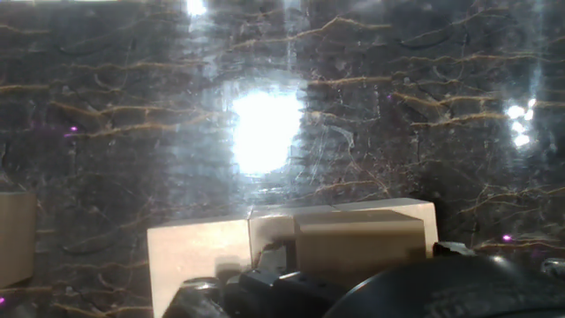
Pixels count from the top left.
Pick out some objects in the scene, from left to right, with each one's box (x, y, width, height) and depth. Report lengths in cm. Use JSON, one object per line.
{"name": "brown cardboard box", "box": [0, 193, 37, 95], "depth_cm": 27.3}
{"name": "brown cardboard box", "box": [147, 199, 291, 119], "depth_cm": 24.0}

